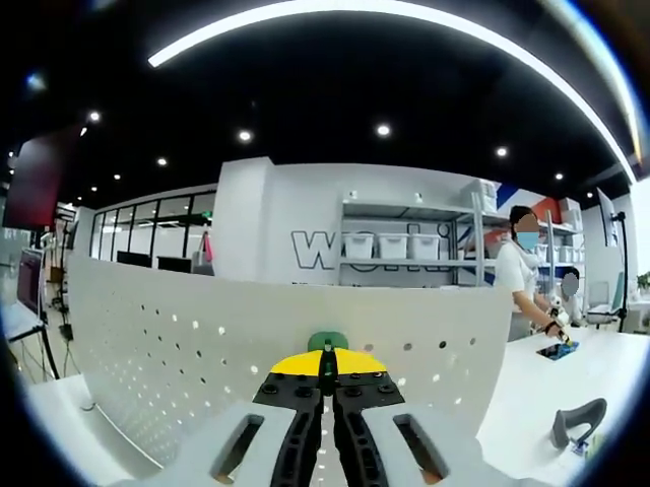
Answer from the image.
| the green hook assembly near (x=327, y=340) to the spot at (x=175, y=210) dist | 451 centimetres |
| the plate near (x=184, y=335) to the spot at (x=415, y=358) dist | 18 centimetres |
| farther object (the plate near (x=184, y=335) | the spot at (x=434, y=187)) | the spot at (x=434, y=187) |
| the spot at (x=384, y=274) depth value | 246 centimetres |
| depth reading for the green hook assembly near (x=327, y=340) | 12 centimetres |
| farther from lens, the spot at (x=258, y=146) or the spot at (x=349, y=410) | the spot at (x=258, y=146) |
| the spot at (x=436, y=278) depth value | 239 centimetres |
